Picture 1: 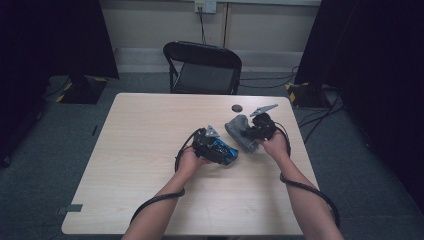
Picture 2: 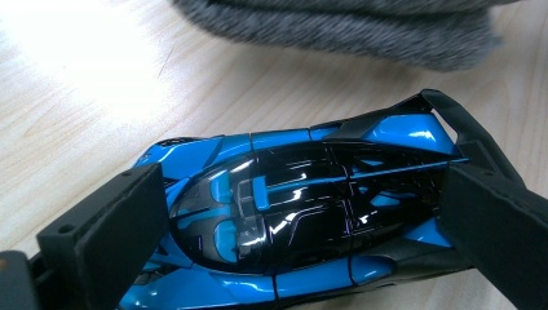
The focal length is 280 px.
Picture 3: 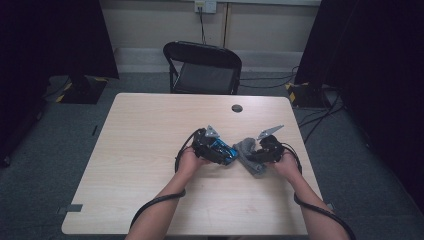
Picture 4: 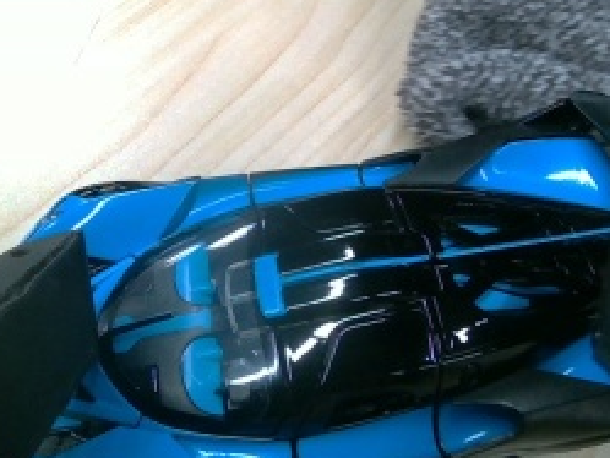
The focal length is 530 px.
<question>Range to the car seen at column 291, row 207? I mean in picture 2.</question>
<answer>87mm.</answer>
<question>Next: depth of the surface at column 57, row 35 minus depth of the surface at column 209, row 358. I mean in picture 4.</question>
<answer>74mm.</answer>
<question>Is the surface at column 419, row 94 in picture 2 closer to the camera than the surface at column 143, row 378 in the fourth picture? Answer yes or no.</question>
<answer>No.</answer>
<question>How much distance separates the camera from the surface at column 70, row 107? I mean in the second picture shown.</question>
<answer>149mm.</answer>
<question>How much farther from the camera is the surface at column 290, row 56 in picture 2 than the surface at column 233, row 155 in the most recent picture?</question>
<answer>29mm.</answer>
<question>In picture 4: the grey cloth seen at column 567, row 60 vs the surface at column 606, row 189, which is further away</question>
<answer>The grey cloth seen at column 567, row 60.</answer>
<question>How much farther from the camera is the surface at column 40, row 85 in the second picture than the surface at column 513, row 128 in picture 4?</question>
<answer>37mm.</answer>
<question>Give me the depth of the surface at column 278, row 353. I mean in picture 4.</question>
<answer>88mm.</answer>
